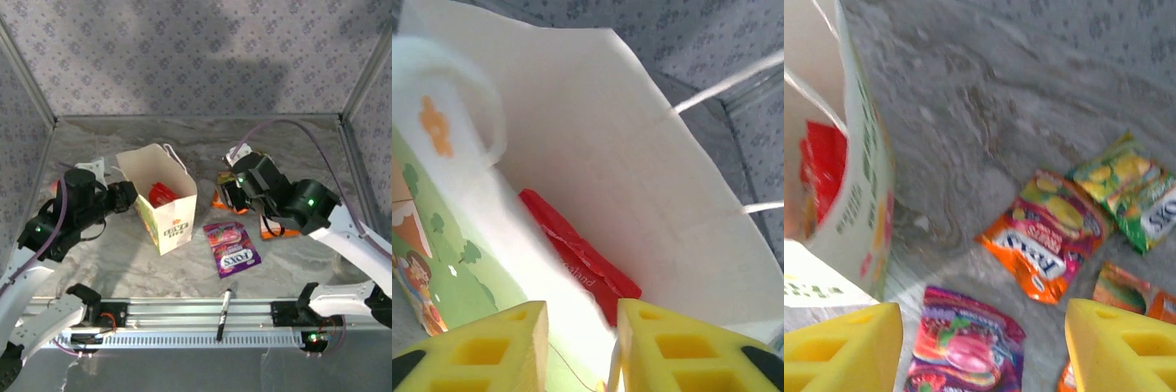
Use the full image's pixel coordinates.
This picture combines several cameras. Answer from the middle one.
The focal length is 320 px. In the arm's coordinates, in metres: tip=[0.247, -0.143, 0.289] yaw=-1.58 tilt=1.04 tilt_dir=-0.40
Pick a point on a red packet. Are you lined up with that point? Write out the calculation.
Red packet: at (582, 257)
Where the gripper would land if lowered vertically: (418, 345)
Offset right in the picture ≈ 0.073 m
Offset up in the picture ≈ 0.057 m
Picture right, in the arm's axes = (cos(yaw), sin(yaw)) = (cos(-1.58), sin(-1.58)) = (-0.009, -1.000)
Picture up, in the arm's axes = (-sin(yaw), cos(yaw)) = (1.000, -0.009)
Move = offset right × picture right + offset up × picture up = 0.073 × (-0.009, -1.000) + 0.057 × (1.000, -0.009) = (0.056, -0.074) m
New position = tip + move = (0.247, -0.143) + (0.056, -0.074) = (0.303, -0.217) m
Distance to move = √(0.056² + (-0.074)²) = 0.093 m
Lined up (within 0.02 m)? 0.093 ≥ 0.02, so no
